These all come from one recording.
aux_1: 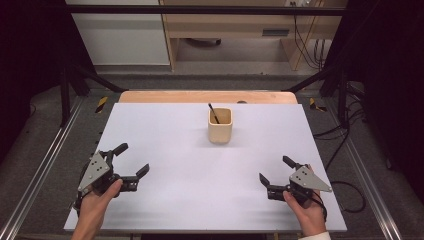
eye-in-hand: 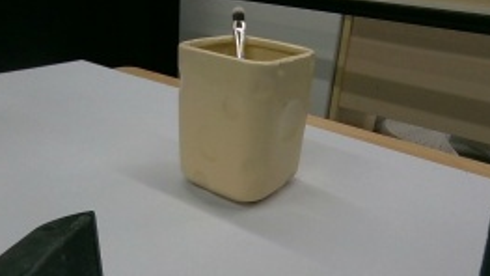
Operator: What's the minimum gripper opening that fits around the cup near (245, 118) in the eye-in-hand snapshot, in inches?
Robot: Approximately 3.7 inches.
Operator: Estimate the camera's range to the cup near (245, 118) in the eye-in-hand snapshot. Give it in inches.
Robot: Approximately 10.7 inches.
